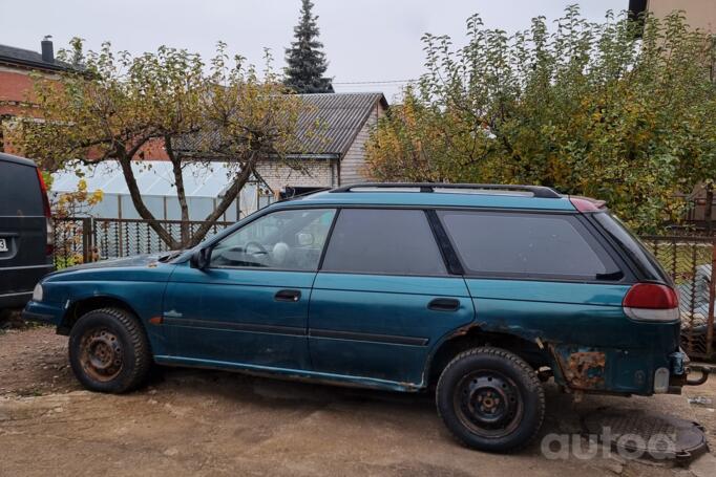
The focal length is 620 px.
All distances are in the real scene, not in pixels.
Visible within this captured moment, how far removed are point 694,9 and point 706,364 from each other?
19.7 meters

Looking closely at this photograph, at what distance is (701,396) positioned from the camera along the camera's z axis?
5246 mm

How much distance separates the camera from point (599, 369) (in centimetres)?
381

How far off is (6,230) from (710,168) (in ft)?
27.4

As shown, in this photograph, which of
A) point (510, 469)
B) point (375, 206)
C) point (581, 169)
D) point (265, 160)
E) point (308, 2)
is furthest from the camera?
point (308, 2)

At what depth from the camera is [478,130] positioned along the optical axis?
8289mm

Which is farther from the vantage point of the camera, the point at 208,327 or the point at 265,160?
the point at 265,160

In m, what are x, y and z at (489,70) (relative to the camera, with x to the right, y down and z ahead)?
(1.74, -2.21, 8.16)

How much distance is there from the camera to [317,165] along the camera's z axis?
845 inches

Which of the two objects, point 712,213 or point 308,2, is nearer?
point 712,213

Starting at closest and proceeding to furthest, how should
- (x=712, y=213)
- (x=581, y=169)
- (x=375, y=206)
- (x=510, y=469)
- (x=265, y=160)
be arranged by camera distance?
(x=510, y=469), (x=375, y=206), (x=581, y=169), (x=265, y=160), (x=712, y=213)

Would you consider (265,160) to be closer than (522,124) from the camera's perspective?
No

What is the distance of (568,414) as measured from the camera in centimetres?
469

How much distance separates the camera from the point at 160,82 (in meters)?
8.32

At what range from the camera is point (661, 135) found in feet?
25.3

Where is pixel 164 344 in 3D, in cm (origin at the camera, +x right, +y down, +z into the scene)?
(-150, 82, 481)

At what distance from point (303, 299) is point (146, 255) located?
1979 mm

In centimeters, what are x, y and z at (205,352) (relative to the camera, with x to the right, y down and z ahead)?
(-115, 86, 468)

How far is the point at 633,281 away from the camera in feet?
12.3

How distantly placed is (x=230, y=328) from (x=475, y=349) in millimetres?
1781

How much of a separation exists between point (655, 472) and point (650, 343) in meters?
0.82

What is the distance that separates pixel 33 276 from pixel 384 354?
452 centimetres

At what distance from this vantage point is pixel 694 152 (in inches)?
311
